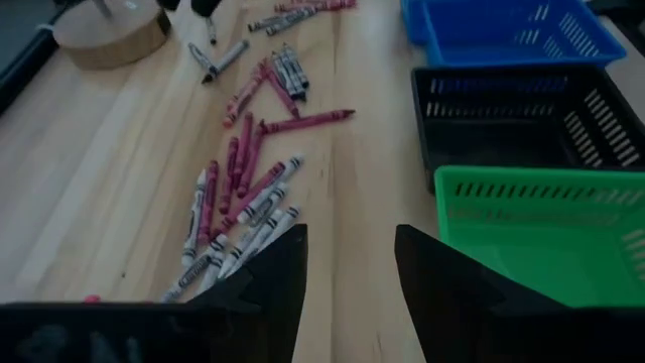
Query: In a right-to-left scan of the image, is the white crayon at (x=188, y=253) met after or before the midpoint?
A: before
B: after
Result: B
Query: Which way does the grey crayon at (x=287, y=49) slide in the picture if it's pulled away from the white crayon at (x=188, y=253), left or right?
A: left
B: right
Result: B
Query: During a left-to-right gripper sweep in the camera's view, is the grey crayon at (x=287, y=49) reached before or after the gripper's present spot?
A: after
B: before
Result: B
Query: If you pan a magnifier downward starting at the photo's top edge, which of the grey crayon at (x=287, y=49) or the white crayon at (x=188, y=253) does it pass over first?
A: the white crayon
B: the grey crayon
Result: B
